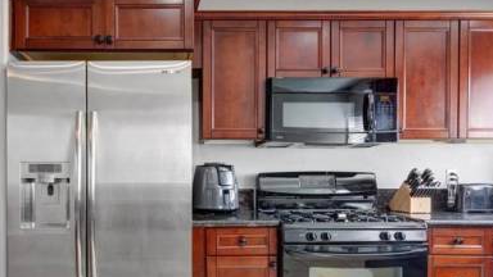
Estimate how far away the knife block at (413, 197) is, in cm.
309.2
